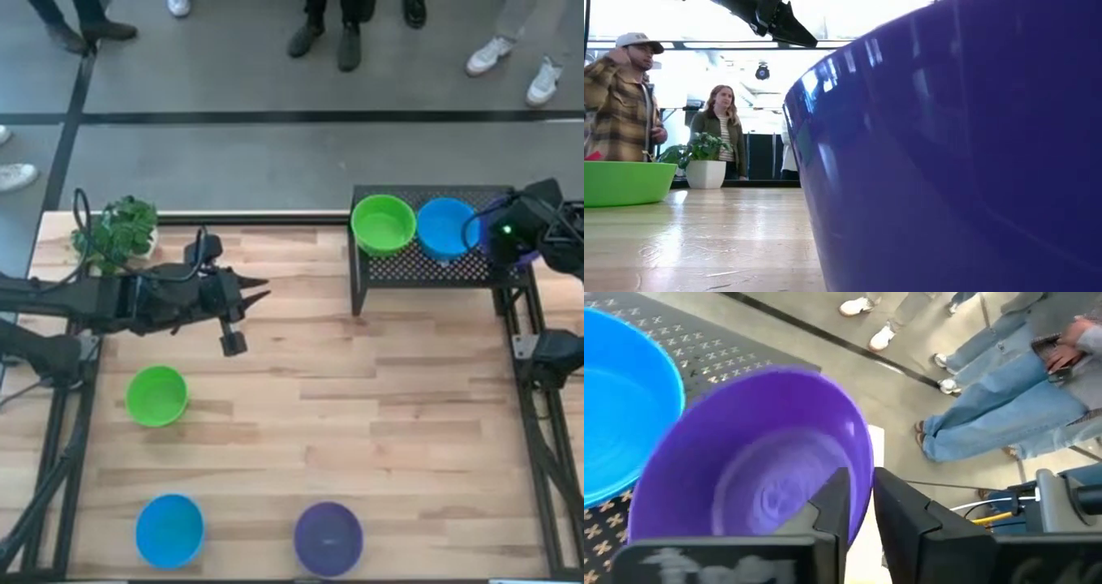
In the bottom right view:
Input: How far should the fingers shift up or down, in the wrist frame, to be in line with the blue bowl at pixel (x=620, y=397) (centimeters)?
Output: Up 1.8 centimeters
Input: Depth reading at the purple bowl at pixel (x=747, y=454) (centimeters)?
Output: 14.8 centimeters
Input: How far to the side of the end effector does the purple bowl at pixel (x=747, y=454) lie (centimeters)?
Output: Left 6.4 centimeters
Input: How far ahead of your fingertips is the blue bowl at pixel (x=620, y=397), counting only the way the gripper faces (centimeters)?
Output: 8.2 centimeters
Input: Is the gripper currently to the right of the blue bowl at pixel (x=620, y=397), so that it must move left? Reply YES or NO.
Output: YES
